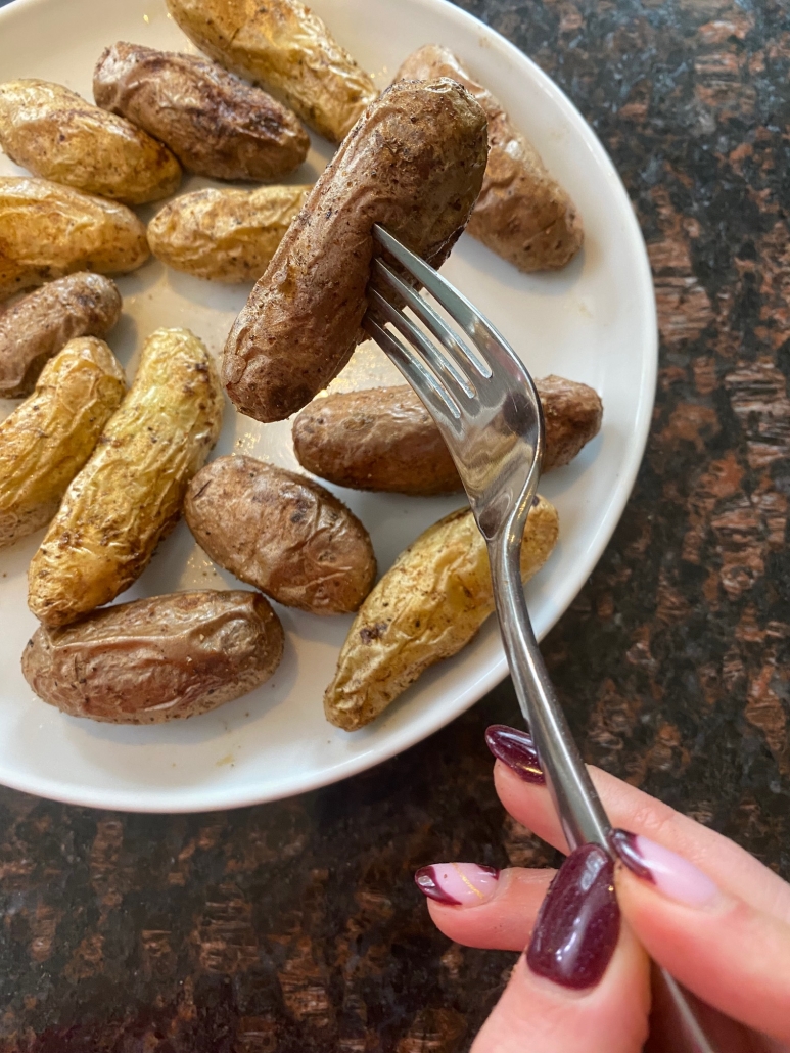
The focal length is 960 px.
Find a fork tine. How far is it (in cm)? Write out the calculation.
Position in the image: (431, 319)
Edge pixels: (374, 260), (486, 378)
Apparent size = √((486 - 374)² + (378 - 260)²) = 163 px
Real size ≈ 3.0 cm
Depth = focal length × real size / apparent size = 960 × 3.0 / 163 = 17.7 cm
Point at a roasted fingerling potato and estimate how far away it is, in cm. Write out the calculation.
Position in the image: (336, 241)
Edge pixels: (238, 406), (462, 90)
Apparent size = √((462 - 238)² + (406 - 90)²) = 387 px
Real size ≈ 7.1 cm
Depth = focal length × real size / apparent size = 960 × 7.1 / 387 = 17.6 cm
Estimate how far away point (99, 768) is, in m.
0.233
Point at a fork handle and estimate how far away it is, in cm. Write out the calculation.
Position in the image: (543, 700)
Edge pixels: (492, 539), (587, 842)
Apparent size = √((587 - 492)² + (842 - 539)²) = 318 px
Real size ≈ 5.0 cm
Depth = focal length × real size / apparent size = 960 × 5.0 / 318 = 15.1 cm
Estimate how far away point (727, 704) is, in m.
0.244
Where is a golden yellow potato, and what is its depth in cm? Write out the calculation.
Position in the image: (131, 483)
Edge pixels: (53, 624), (202, 344)
Apparent size = √((202 - 53)² + (624 - 344)²) = 317 px
Real size ≈ 7.7 cm
Depth = focal length × real size / apparent size = 960 × 7.7 / 317 = 23.3 cm
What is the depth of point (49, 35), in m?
0.272
